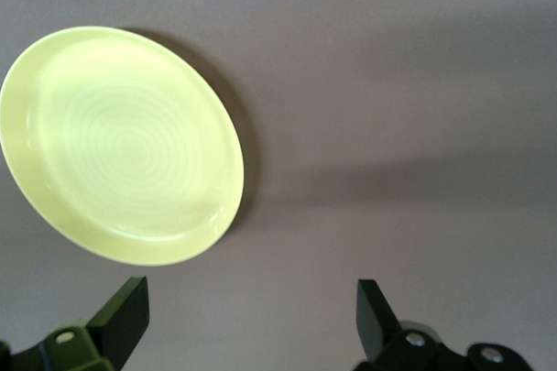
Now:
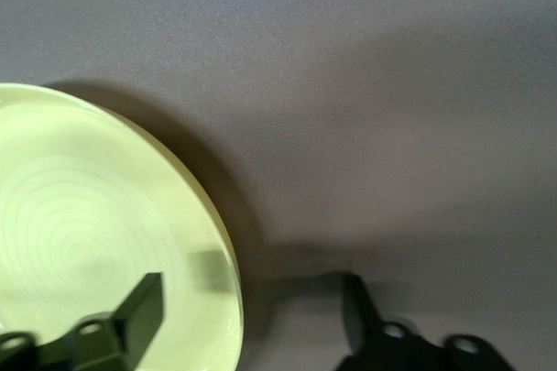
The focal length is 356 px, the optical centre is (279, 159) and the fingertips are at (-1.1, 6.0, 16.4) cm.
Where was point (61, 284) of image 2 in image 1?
[110, 166]
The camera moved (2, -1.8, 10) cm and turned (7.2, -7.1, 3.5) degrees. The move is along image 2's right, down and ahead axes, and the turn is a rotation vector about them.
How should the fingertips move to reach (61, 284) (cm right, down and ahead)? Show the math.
Same point in image 1: (110, 166)
Lens distortion: small
With the camera's turn undone = (110, 166) rotated by (-7.2, 7.1, -3.5) degrees = (162, 218)
Shift in x = 162 − 61 = 101 px
Pixels from centre = 162 − 279 = -117 px
Depth = (focal length × move right − pixels from centre × move ahead) / shift = (356 × 2 − (-117) × 10) / 101 = (712 − (-1170)) / 101 = 1882 / 101 = 18.6 cm
Right of the camera ≈ -11.6 cm
Down from the camera ≈ 6.6 cm
Offset = (right, down, depth) − fingertips = (-11.6, 6.6, 18.6) − (-1.1, 6.0, 16.4) = (-10.5, 0.6, 2.2) cm
Between the fingers? no
